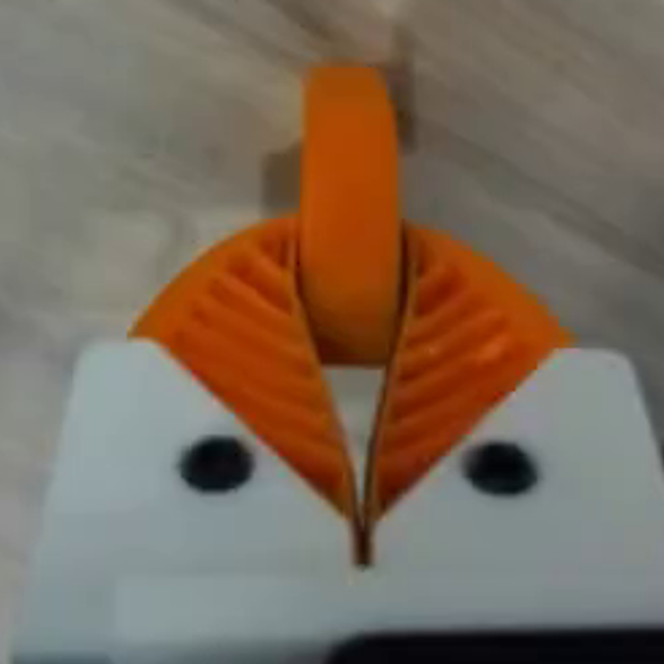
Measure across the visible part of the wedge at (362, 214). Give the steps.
Real span ≈ 1.9 cm
Edges: (298, 214), (400, 214)
Span in the image = 400 - 298 = 102 px
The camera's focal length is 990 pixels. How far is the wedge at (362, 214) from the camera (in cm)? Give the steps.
Distance from the camera = focal length · real span / span in the image = 990 · 1.9 / 102 = 18.4 cm
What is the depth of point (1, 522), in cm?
30.2
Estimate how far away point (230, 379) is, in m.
0.159
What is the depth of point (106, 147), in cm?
26.3
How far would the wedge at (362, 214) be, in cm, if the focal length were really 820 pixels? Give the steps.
Distance from the camera = focal length · real span / span in the image = 820 · 1.9 / 102 = 15.3 cm
